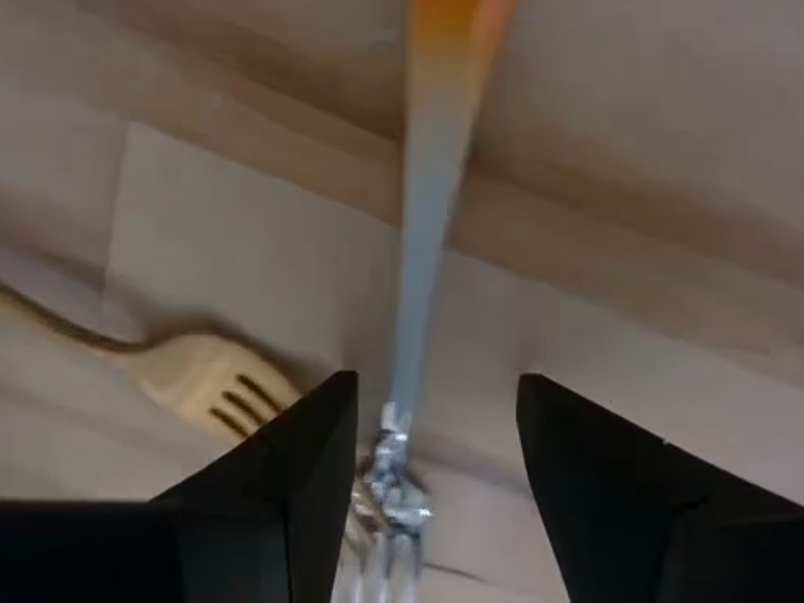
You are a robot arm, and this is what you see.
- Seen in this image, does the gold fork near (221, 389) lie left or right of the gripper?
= left
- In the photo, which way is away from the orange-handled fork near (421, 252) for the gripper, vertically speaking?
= down
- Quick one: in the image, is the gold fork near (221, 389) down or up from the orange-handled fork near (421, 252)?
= down
